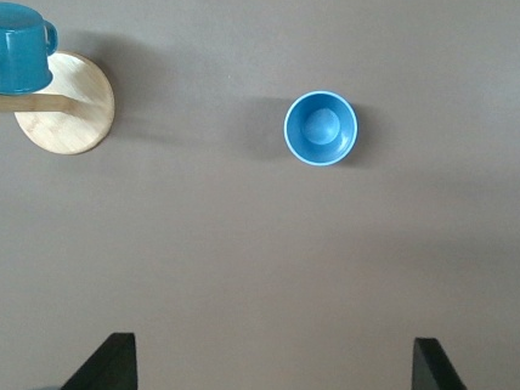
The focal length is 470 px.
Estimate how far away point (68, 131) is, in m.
0.610
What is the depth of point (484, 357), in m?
0.650
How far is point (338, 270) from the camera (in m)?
0.637
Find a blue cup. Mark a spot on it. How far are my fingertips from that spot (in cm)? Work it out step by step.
Where the fingertips would meet: at (275, 364), depth ≈ 16.4 cm
Blue cup: at (13, 41), depth ≈ 44.7 cm
Ahead = object depth - fingertip depth = 44.7 - 16.4 = 28.3 cm
Right of the fingertips ≈ -26.9 cm
Down from the fingertips ≈ -20.1 cm
Straight-line distance = √(ahead² + right² + down²) = √(28.3² + (-26.9)² + (-20.1)²) = 43.9 cm
